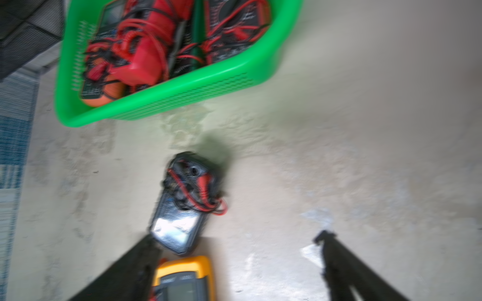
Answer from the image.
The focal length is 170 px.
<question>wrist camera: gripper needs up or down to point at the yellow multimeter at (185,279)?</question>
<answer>down</answer>
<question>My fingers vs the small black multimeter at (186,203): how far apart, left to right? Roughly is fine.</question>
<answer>3 inches left</answer>
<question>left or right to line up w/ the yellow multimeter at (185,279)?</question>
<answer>left</answer>
